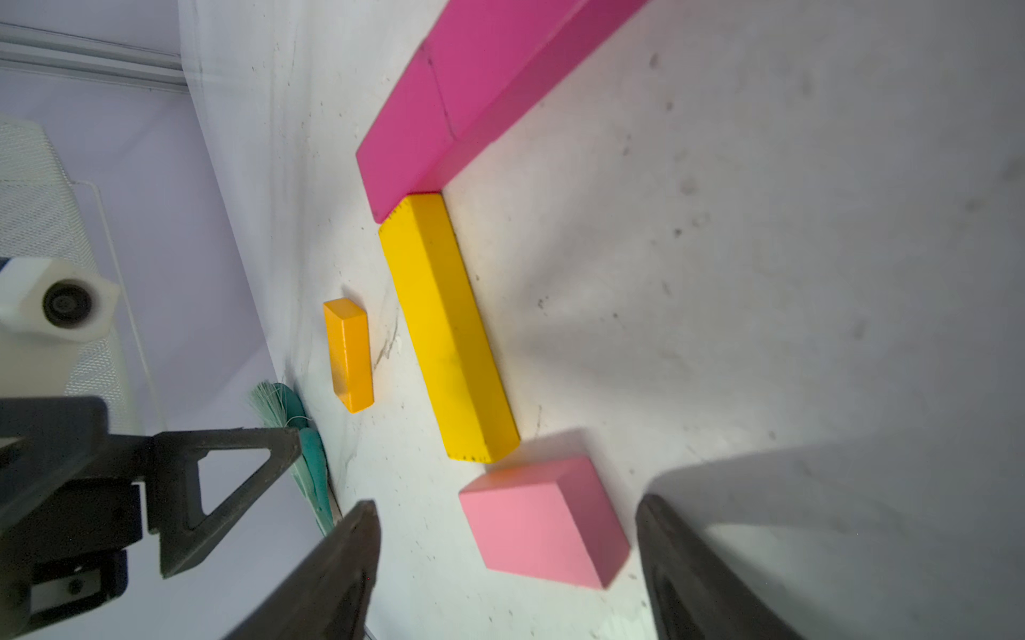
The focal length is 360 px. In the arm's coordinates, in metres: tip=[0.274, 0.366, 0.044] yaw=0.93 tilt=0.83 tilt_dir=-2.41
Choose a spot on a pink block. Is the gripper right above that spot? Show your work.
Pink block: pixel (543, 524)
Going straight down, the gripper lands at: (546, 487)
Gap right in the picture ≈ 0.000 m
Gap up in the picture ≈ -0.014 m
Picture right, in the arm's axes = (cos(yaw), sin(yaw)) = (cos(0.93), sin(0.93)) = (0.598, 0.802)
Picture up, in the arm's axes = (-sin(yaw), cos(yaw)) = (-0.802, 0.598)
Move = gap right · picture right + gap up · picture up = 0.000 · (0.598, 0.802) + (-0.014) · (-0.802, 0.598) = (0.011, -0.008) m
Target = tip + move = (0.274, 0.366) + (0.011, -0.008) = (0.285, 0.358) m
Length of the move = √(0.011² + (-0.008)²) = 0.014 m
Lined up (within 0.02 m)? 0.014 < 0.02, so yes
